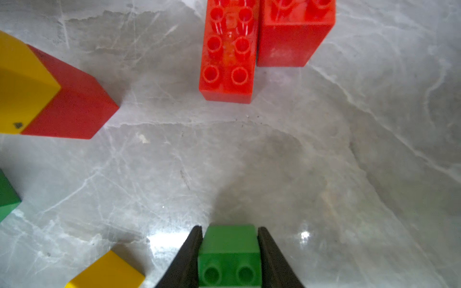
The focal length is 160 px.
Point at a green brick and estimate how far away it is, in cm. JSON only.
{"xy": [229, 253], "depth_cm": 7.9}
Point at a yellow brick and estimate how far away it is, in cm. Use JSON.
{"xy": [109, 273], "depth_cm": 10.1}
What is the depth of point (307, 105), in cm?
10.9
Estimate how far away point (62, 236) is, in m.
0.12
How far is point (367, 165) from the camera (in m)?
0.10
